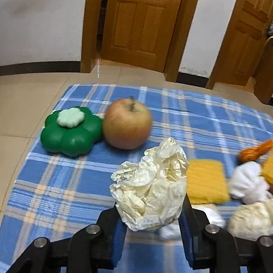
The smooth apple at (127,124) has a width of 6.3 cm.
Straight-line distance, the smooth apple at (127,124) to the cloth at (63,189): 10.9 cm.
